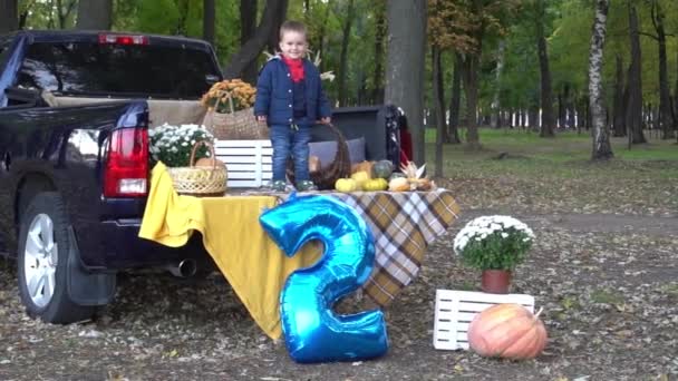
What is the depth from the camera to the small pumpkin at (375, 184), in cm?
674.2
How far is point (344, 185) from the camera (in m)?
6.62
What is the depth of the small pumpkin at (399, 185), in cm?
669.9
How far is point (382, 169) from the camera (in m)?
7.00
